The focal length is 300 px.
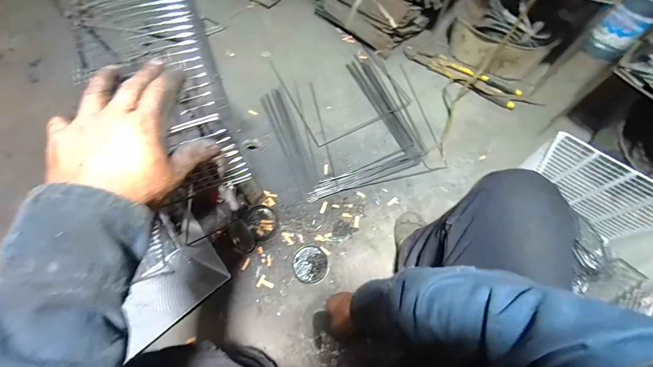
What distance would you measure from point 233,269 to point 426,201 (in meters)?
0.59

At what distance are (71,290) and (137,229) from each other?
52mm

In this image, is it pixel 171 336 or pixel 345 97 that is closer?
pixel 171 336

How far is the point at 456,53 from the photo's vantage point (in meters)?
1.05

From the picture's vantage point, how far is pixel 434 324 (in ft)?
1.14

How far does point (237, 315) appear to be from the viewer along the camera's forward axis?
2.514 feet

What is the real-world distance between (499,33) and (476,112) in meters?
0.23

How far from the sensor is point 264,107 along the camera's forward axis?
3.368 ft

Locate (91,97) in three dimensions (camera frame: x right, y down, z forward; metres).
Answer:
(-0.193, -0.071, 0.242)

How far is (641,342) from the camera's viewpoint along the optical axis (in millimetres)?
212

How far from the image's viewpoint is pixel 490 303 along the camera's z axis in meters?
0.31

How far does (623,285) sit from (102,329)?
95.6 centimetres

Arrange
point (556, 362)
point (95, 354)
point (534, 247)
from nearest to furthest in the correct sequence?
point (95, 354) → point (556, 362) → point (534, 247)

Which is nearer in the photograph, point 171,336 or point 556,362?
point 556,362

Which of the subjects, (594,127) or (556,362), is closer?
(556,362)

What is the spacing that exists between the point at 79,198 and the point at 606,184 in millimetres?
927

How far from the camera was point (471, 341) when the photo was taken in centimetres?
31.2

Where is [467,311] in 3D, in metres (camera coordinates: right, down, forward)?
(0.155, 0.141, 0.325)

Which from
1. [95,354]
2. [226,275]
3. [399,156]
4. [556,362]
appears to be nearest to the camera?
[95,354]

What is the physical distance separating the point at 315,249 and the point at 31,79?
0.70 metres

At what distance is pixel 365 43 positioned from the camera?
1.07 m

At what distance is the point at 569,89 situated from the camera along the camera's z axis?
953 mm

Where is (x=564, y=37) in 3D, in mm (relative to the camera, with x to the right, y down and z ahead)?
(761, -467, 945)
